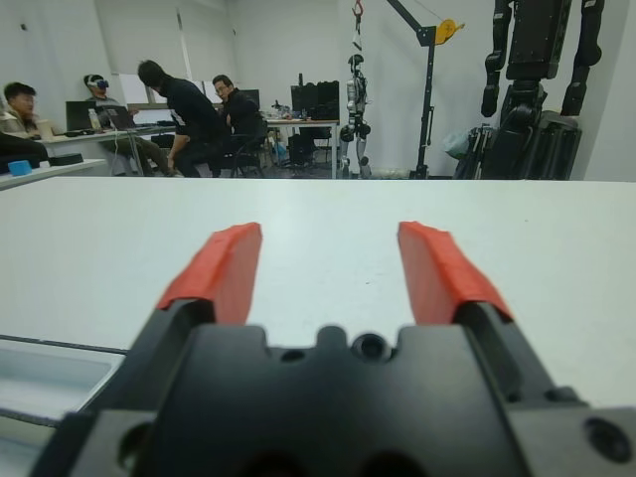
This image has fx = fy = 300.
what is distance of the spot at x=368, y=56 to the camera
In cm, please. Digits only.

283.7

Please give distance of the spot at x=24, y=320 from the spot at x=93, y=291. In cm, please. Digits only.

5.1

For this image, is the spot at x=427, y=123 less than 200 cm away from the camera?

no

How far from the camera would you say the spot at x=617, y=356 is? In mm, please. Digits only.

178

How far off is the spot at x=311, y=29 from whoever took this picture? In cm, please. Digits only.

338.2

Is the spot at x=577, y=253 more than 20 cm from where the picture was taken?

yes

